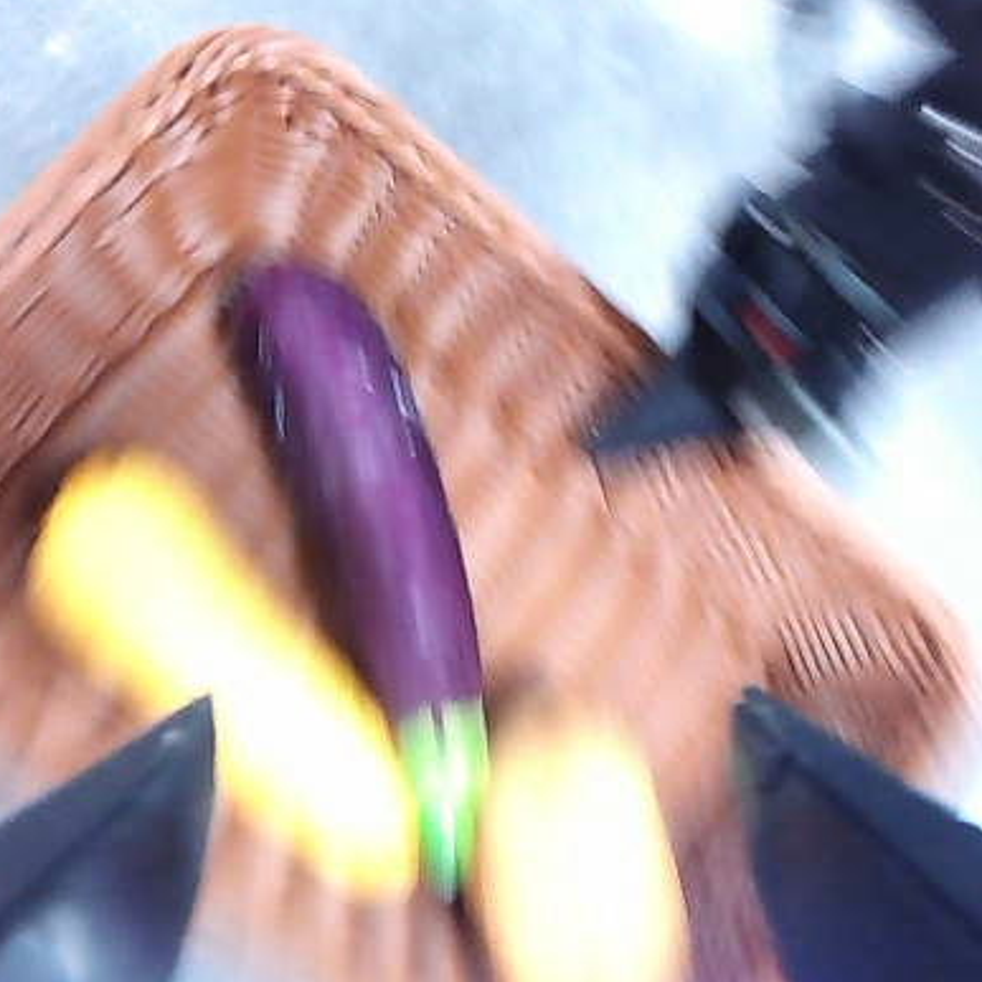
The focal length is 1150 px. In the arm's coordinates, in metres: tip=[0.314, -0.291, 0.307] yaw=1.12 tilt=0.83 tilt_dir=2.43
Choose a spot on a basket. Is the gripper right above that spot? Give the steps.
Basket: pixel (668, 579)
Spot straight below the gripper: (245, 929)
Offset right in the picture ≈ 0.133 m
Offset up in the picture ≈ 0.113 m
Picture right, in the arm's axes = (cos(yaw), sin(yaw)) = (cos(1.12), sin(1.12)) = (0.436, 0.900)
Picture up, in the arm's axes = (-sin(yaw), cos(yaw)) = (-0.900, 0.436)
Move = offset right * picture right + offset up * picture up = 0.133 * (0.436, 0.900) + 0.113 * (-0.900, 0.436) = (-0.044, 0.169) m
Goal = tip + move = (0.314, -0.291) + (-0.044, 0.169) = (0.270, -0.122) m
Distance to move = sqrt((-0.044)^2 + 0.169^2) = 0.175 m
Lined up (within 0.02 m)? 0.175 >= 0.02, so no
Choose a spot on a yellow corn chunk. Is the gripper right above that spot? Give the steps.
Yellow corn chunk: pixel (216, 630)
Spot straight below the gripper: (245, 929)
Offset right in the picture ≈ -0.023 m
Offset up in the picture ≈ 0.068 m
Picture right, in the arm's axes = (cos(yaw), sin(yaw)) = (cos(1.12), sin(1.12)) = (0.436, 0.900)
Picture up, in the arm's axes = (-sin(yaw), cos(yaw)) = (-0.900, 0.436)
Move = offset right * picture right + offset up * picture up = -0.023 * (0.436, 0.900) + 0.068 * (-0.900, 0.436) = (-0.071, 0.009) m
Goal = tip + move = (0.314, -0.291) + (-0.071, 0.009) = (0.243, -0.282) m
Distance to move = sqrt((-0.071)^2 + 0.009^2) = 0.072 m
Lined up (within 0.02 m)? 0.072 >= 0.02, so no
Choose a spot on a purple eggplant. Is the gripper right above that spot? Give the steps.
Purple eggplant: pixel (318, 359)
Spot straight below the gripper: (245, 929)
Offset right in the picture ≈ -0.001 m
Offset up in the picture ≈ 0.152 m
Picture right, in the arm's axes = (cos(yaw), sin(yaw)) = (cos(1.12), sin(1.12)) = (0.436, 0.900)
Picture up, in the arm's axes = (-sin(yaw), cos(yaw)) = (-0.900, 0.436)
Move = offset right * picture right + offset up * picture up = -0.001 * (0.436, 0.900) + 0.152 * (-0.900, 0.436) = (-0.137, 0.065) m
Goal = tip + move = (0.314, -0.291) + (-0.137, 0.065) = (0.177, -0.226) m
Distance to move = sqrt((-0.137)^2 + 0.065^2) = 0.152 m
Lined up (within 0.02 m)? 0.152 >= 0.02, so no
